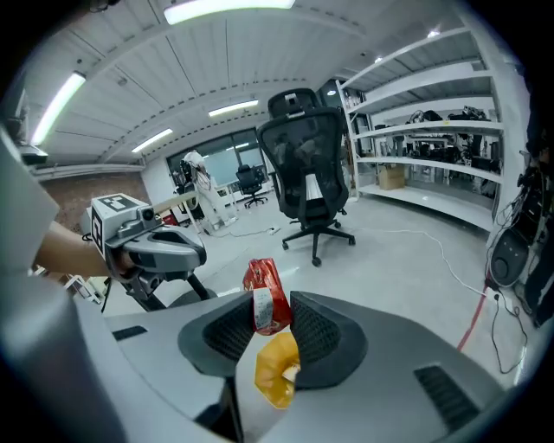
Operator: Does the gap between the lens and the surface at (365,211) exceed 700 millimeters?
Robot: Yep
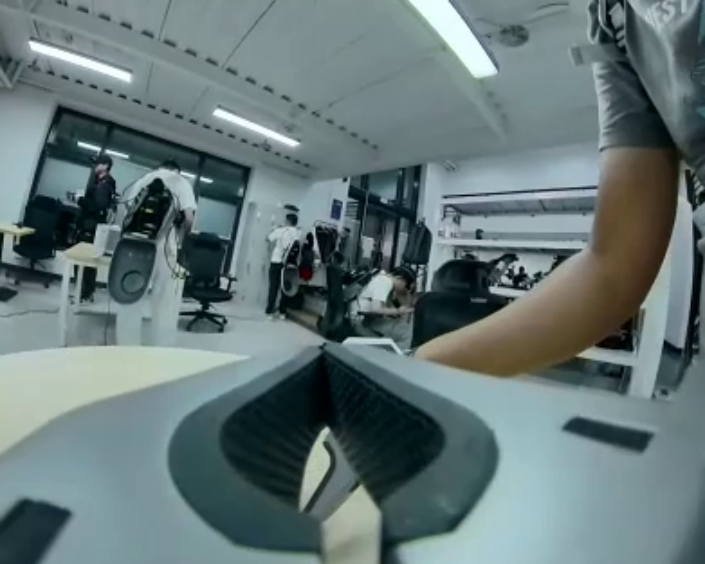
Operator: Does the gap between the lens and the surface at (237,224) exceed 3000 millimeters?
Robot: Yep
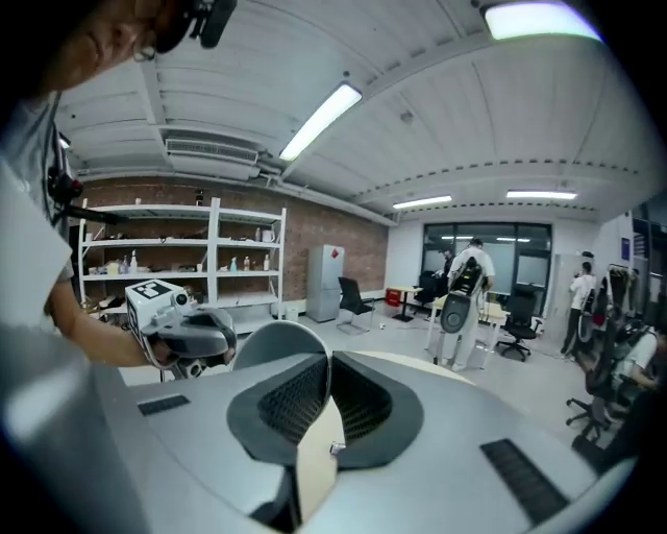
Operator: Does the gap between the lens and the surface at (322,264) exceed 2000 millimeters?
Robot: Yep
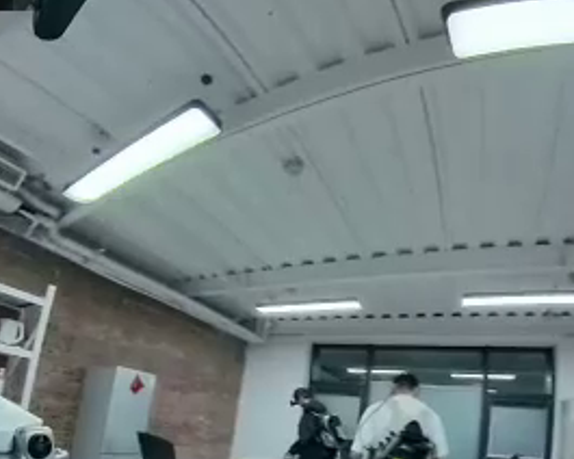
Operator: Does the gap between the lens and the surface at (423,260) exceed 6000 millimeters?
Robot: Nope
